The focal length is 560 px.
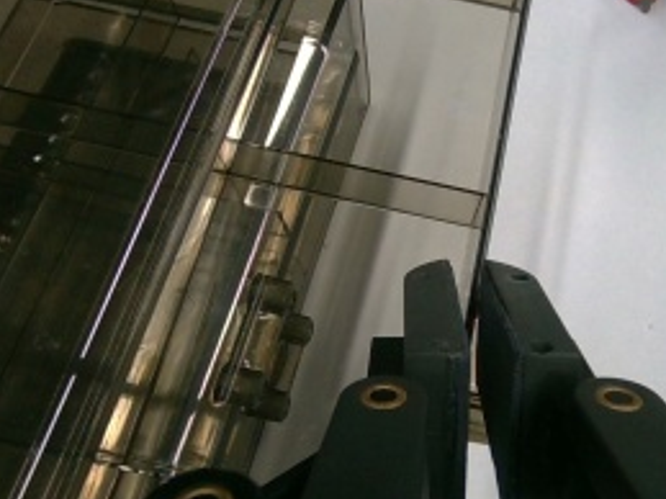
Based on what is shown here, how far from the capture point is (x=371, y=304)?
0.685 ft

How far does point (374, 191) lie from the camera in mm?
222

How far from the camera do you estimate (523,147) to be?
0.226 metres

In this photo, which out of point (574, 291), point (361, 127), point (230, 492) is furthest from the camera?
point (361, 127)

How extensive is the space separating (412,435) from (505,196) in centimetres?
17.3

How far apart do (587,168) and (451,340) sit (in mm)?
170

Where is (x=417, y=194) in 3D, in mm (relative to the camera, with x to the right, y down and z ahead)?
(34, -22, 220)

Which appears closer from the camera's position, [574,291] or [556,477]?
[556,477]

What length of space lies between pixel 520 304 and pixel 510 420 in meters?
0.020

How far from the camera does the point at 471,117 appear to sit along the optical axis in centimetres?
23.4

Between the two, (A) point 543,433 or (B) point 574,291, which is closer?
(A) point 543,433

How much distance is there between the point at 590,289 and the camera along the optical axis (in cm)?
20.2

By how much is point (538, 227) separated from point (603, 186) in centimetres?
3.4

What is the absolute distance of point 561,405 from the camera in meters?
0.072

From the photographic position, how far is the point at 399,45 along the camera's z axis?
0.823ft

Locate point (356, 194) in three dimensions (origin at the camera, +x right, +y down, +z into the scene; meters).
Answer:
(0.010, -0.022, 0.223)

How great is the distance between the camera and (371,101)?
0.241 m

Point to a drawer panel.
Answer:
(487, 240)
